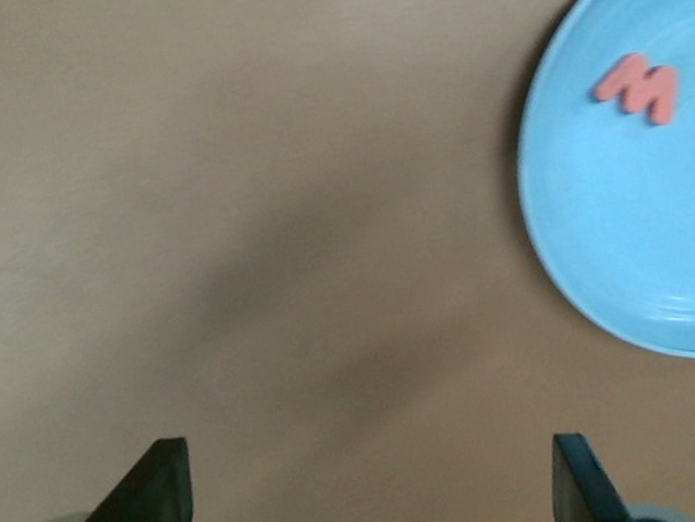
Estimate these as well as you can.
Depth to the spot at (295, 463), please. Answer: 33.6 centimeters
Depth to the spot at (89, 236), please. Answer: 29.7 centimeters
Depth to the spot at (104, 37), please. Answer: 26.4 centimeters
